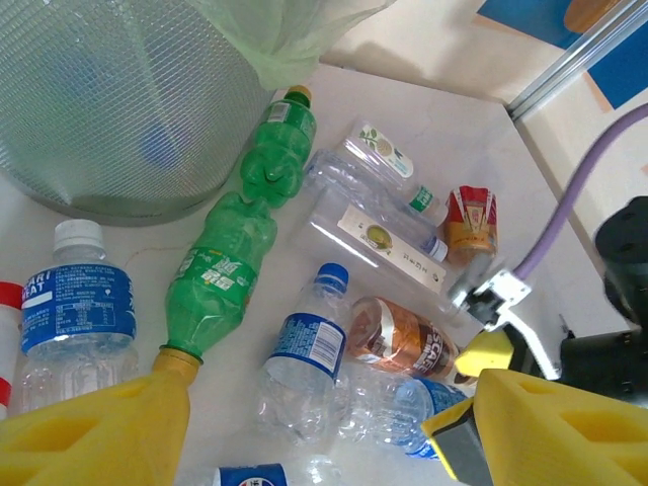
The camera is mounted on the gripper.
- If this photo were mirrored side-to-side, on which side of centre would the Pocari Sweat bottle @ <77, 303> be: left or right?
- Right
- Were the Pocari Sweat bottle @ <77, 303> exchanged with an item placed at the very middle of the picture, in which direction, left or right, would the item be carried?
- Left
